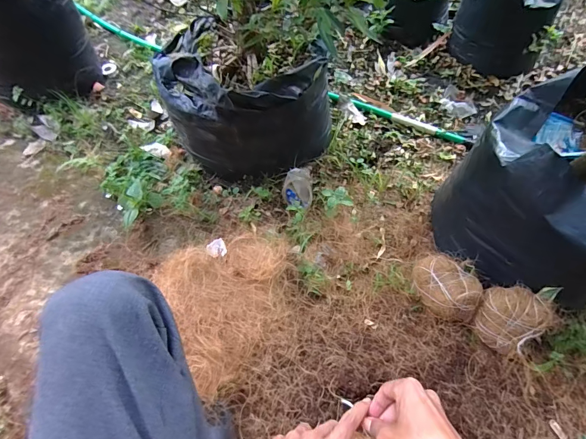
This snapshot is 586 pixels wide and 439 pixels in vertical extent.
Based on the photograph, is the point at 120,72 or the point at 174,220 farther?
the point at 120,72

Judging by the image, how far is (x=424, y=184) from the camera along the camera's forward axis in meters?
0.848

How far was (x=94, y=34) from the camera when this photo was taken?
1314mm

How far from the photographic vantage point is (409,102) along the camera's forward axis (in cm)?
105.2

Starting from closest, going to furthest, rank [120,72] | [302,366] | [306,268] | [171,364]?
[171,364] → [302,366] → [306,268] → [120,72]

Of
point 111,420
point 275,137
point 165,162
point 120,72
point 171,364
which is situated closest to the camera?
point 111,420

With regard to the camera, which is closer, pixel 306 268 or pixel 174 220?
pixel 306 268

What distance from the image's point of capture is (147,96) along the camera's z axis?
1.069 metres

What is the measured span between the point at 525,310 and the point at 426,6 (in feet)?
3.381

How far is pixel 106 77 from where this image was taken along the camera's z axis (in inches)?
45.28

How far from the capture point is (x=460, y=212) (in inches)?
25.58

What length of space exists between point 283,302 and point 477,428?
1.191ft

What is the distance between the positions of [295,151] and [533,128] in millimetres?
465

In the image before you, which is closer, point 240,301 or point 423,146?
point 240,301

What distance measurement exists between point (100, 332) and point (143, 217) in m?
0.535

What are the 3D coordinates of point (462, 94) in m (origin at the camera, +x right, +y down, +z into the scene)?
(0.516, -0.382, 1.065)

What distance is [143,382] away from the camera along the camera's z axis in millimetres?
307

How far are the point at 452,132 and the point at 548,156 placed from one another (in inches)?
20.34

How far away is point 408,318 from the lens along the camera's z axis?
0.660 m

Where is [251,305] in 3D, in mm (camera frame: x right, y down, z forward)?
(-75, 154, 626)

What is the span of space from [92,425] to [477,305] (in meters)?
0.581

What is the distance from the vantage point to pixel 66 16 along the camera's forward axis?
91.6 centimetres

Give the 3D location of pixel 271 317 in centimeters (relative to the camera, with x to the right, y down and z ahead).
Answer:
(-3.8, 17.4, 61.8)
